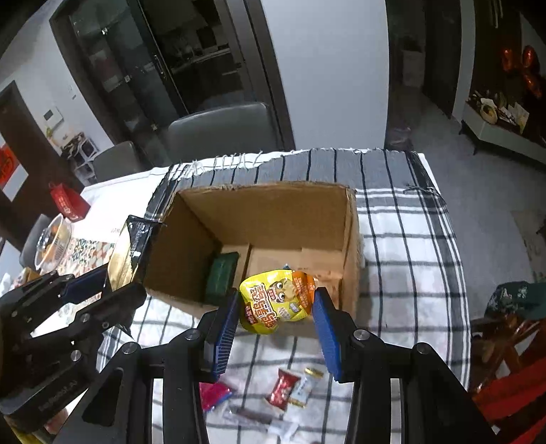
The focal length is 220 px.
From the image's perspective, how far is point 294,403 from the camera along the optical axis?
0.725 ft

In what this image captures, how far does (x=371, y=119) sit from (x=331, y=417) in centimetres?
138.2

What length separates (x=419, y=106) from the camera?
6.235ft

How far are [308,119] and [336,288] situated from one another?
3.916 ft

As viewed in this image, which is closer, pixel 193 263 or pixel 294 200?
pixel 294 200

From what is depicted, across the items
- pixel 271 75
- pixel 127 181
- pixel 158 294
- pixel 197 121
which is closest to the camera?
pixel 158 294

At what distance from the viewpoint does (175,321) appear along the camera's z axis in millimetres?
333

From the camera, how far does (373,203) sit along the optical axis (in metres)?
0.39

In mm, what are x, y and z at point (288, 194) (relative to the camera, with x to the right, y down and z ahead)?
(18, -33, 254)

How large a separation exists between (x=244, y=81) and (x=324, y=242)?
144.0 cm

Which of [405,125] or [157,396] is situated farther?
[405,125]

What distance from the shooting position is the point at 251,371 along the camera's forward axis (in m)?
0.26

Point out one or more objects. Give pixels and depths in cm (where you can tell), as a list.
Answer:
- red candy (282,385): 22.9 cm
- green packet (221,277): 33.8 cm
- glass bowl (52,238)
- checked cloth (397,238): 33.4 cm

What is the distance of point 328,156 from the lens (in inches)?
19.36

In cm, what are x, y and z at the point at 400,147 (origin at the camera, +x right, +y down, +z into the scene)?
(94.0, -56.8, 136.1)

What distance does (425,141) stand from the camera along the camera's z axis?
4.997 ft

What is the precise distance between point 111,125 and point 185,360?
7.158ft

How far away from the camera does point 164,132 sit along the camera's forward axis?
157.3 cm
